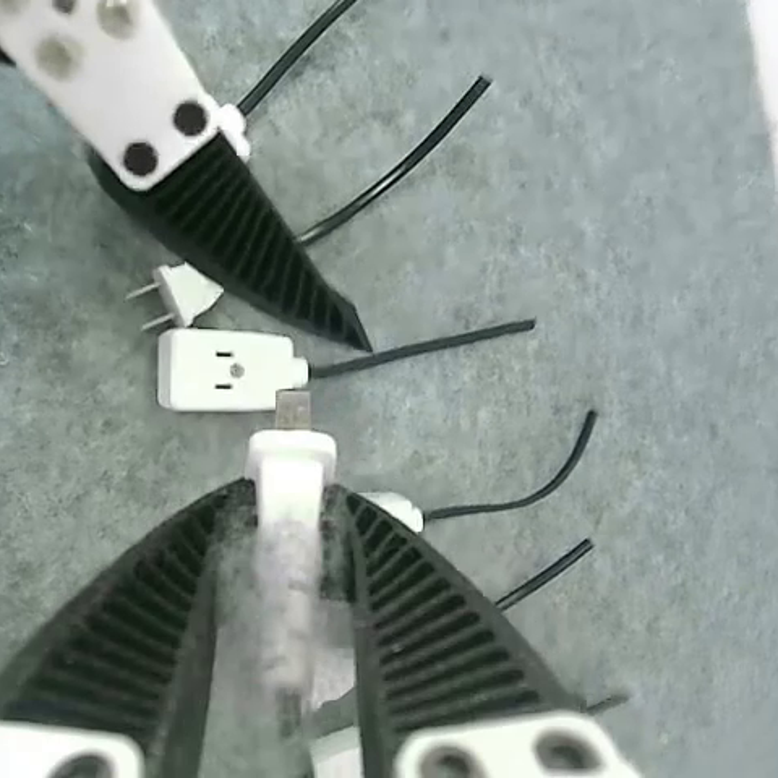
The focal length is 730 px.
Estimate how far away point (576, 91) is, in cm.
37.1
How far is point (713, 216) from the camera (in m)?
0.42
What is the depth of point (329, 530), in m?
0.12
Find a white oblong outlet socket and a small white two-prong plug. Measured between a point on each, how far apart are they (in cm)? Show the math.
White oblong outlet socket: at (222, 370), depth: about 27.3 cm
Small white two-prong plug: at (290, 470), depth: about 12.4 cm
Difference in the image plane: about 4.2 cm
Depth difference = 27.3 - 12.4 = 14.9 cm
Straight-line distance = sqrt(difference in the image plane^2 + depth difference^2) = sqrt(4.2^2 + 14.9^2) = 15.5 cm
